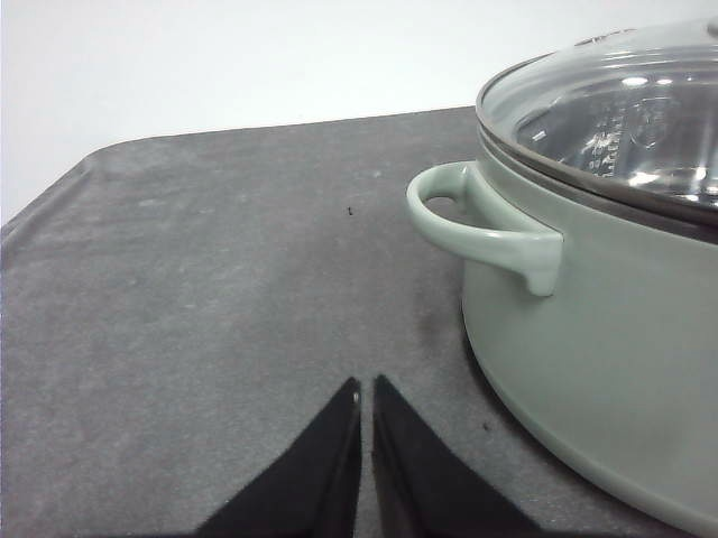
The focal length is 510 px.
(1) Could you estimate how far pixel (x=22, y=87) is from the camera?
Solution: 68.6 cm
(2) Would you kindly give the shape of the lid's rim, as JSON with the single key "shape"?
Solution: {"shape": "round"}
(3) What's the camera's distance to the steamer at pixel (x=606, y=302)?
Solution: 16.4 cm
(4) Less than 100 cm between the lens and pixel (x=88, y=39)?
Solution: yes
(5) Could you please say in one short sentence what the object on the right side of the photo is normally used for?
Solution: It is normally used for cooking food.
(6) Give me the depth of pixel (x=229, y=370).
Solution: 31.5 cm
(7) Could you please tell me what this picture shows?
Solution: A pale green pot with a clear lid sits at the right on a dark grey surface, with a gripper's dark fingertips at the bottom and a plain white background behind.
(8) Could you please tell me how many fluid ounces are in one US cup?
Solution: Eight fluid ounces
